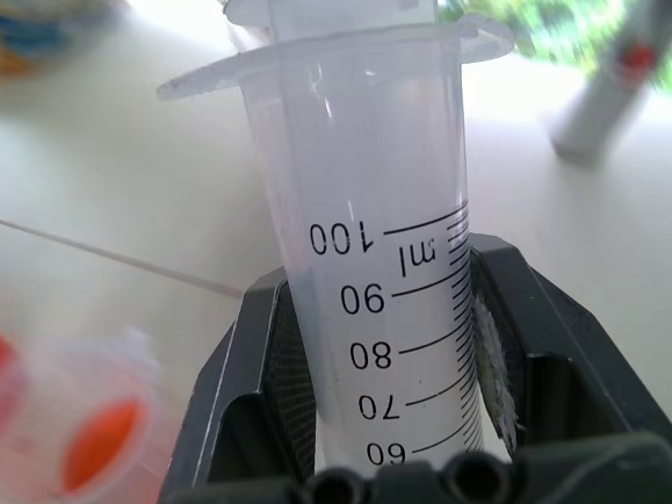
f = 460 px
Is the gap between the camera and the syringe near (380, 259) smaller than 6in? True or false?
true

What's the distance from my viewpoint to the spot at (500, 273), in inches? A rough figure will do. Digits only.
3

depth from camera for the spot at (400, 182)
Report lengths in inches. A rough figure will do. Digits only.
3

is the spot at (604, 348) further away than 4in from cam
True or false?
false

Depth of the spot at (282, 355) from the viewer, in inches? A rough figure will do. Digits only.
3

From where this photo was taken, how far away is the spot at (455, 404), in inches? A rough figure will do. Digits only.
3

